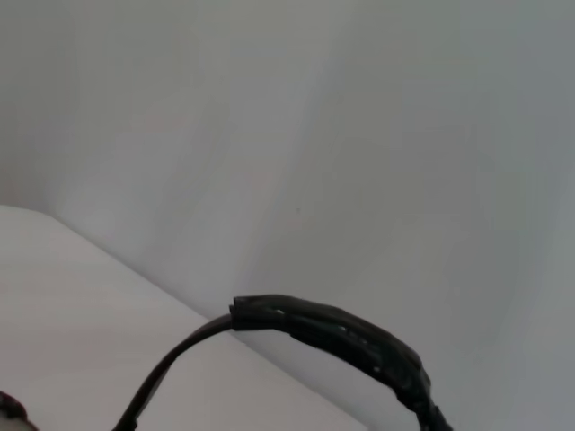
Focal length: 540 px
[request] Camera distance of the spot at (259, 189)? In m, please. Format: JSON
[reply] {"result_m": 0.618}
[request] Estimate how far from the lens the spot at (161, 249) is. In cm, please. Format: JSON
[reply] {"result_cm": 69.9}
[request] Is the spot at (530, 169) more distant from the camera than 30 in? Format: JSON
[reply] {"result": false}
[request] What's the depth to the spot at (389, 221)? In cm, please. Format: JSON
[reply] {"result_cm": 52.0}
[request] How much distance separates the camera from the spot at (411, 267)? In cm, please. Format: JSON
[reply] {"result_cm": 50.0}
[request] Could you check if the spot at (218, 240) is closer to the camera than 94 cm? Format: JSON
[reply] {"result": true}
